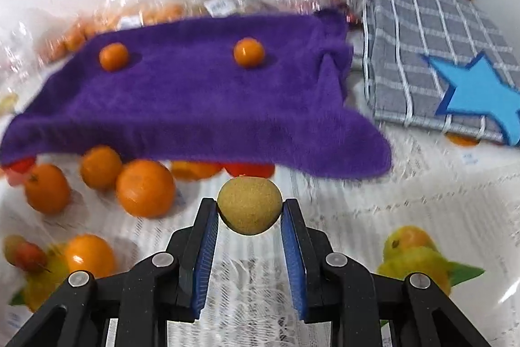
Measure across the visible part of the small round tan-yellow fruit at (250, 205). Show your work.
Real span ~ 2.5 cm
Edges: (250, 177), (250, 235)
Apparent span = 235 - 177 = 58 px
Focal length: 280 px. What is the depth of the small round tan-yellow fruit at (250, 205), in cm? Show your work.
Depth = focal length * real span / apparent span = 280 * 2.5 / 58 = 12.1 cm
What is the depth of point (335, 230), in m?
0.166
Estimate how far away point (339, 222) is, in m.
0.170
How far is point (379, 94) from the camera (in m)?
0.225
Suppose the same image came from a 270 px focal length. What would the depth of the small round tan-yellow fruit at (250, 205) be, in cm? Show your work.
Depth = focal length * real span / apparent span = 270 * 2.5 / 58 = 11.6 cm
